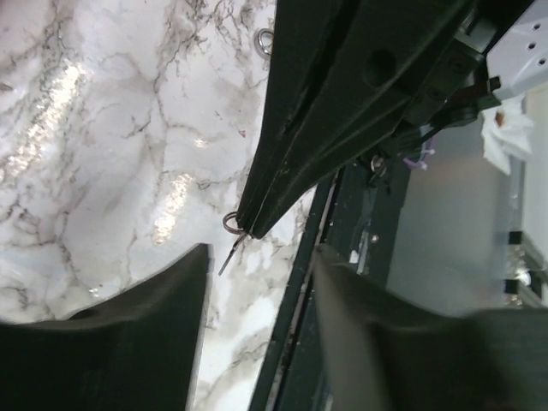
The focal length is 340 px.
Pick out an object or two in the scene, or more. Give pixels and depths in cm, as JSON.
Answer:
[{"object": "small key", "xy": [229, 256], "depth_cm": 30.6}]

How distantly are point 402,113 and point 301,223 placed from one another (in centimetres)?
24.1

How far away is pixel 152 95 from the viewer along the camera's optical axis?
0.916 ft

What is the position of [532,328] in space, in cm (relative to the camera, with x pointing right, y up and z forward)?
(2.5, -1.2, 3.2)

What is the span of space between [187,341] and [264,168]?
0.06 m

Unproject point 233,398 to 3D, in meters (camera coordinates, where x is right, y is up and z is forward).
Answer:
(-0.038, -0.168, 0.296)

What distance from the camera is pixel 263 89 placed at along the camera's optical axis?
352 millimetres

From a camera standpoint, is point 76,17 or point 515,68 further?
point 515,68

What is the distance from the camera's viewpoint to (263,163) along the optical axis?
0.379 ft

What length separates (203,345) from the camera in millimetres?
284

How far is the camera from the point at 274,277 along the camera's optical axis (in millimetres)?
337

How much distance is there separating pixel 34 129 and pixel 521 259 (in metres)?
0.89

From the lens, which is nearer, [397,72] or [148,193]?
[397,72]

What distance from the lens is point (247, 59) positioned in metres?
0.34

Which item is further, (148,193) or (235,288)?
(235,288)

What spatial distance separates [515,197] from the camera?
778mm

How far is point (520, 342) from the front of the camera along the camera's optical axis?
0.03 m

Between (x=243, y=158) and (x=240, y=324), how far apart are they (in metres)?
0.16
